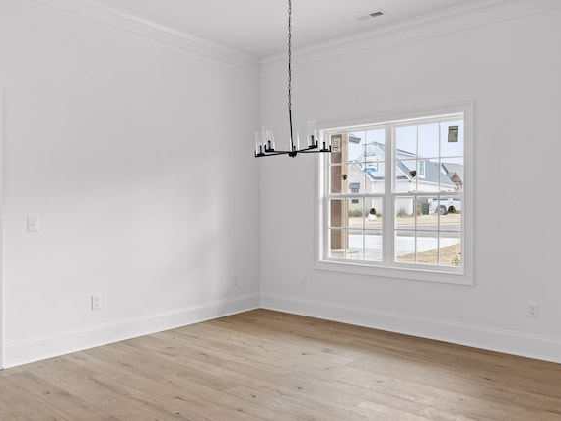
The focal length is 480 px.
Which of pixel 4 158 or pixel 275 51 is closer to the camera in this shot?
pixel 4 158

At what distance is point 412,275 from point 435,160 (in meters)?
1.21

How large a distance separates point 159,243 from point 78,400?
207 centimetres

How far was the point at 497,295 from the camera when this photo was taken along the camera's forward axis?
4.32m

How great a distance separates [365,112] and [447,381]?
290 centimetres

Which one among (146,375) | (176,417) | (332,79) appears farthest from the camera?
(332,79)

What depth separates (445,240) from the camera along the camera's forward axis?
4.78m

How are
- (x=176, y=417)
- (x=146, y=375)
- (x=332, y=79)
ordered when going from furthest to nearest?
1. (x=332, y=79)
2. (x=146, y=375)
3. (x=176, y=417)

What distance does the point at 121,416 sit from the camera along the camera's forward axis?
2.99 meters

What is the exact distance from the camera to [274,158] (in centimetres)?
606

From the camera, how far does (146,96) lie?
495 cm

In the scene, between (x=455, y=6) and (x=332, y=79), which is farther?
(x=332, y=79)

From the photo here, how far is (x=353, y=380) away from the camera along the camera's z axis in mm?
3595

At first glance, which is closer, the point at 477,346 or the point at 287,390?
the point at 287,390

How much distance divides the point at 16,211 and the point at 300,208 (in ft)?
9.95

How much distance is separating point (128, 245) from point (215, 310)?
1.40 metres

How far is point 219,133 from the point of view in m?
5.71

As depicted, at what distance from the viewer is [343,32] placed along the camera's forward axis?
5155 millimetres

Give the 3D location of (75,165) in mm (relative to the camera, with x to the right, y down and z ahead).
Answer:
(-1861, -412, 4358)

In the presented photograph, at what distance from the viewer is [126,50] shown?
476 cm

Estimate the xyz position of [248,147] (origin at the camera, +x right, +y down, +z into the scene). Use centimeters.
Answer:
(-40, -81, 609)

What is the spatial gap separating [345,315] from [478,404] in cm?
233

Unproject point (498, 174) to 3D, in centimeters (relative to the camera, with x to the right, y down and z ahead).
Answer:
(200, -33, 432)
